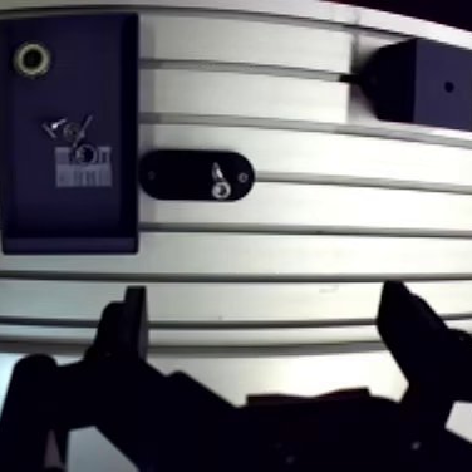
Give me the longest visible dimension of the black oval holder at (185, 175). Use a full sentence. Physically, the black oval holder at (185, 175) is about 103 mm in length.
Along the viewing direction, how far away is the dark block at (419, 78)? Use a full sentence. Measured from the camera, the dark block at (419, 78) is 357 mm away.
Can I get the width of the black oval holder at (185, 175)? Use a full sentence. To grasp the black oval holder at (185, 175), the gripper must open about 46 mm.
